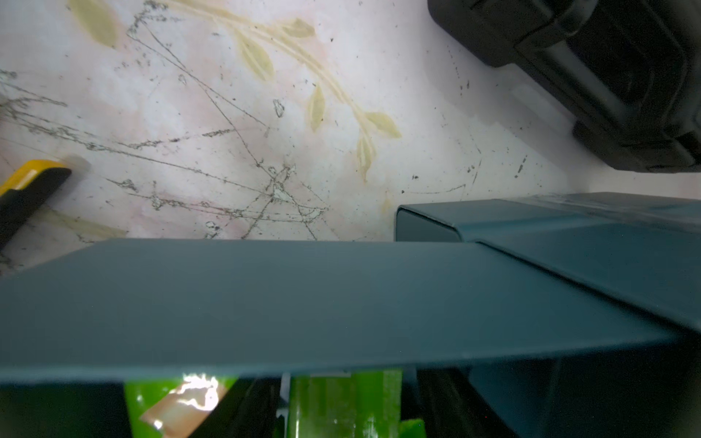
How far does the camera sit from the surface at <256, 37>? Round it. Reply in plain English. Measured from the camera, the surface at <256, 37> is 14 centimeters away.
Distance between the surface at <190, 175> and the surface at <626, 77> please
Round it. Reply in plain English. distance from the surface at <190, 175> to the surface at <626, 77> is roughly 30 centimeters
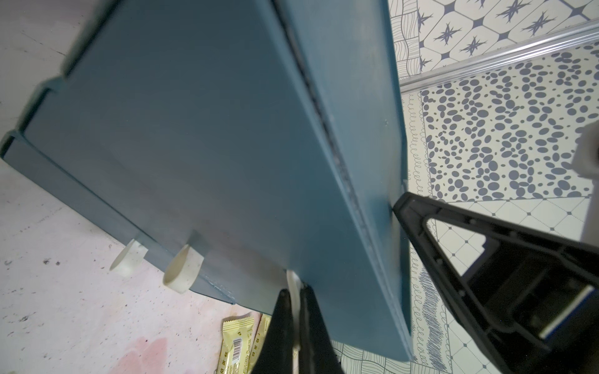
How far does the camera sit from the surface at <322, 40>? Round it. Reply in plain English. Measured from the camera, the surface at <322, 40> is 5 centimeters away.
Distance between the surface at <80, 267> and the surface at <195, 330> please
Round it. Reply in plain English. distance from the surface at <80, 267> to the surface at <195, 330> is roughly 13 centimeters
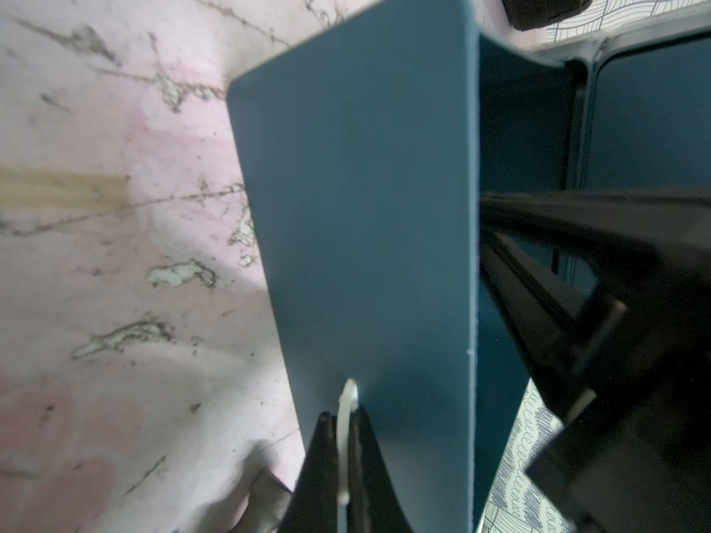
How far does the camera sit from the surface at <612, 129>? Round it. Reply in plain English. Measured from the camera, the surface at <612, 129> is 15 centimeters away.
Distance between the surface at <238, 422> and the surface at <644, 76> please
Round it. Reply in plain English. distance from the surface at <238, 422> to the surface at <644, 76> is roughly 22 centimeters
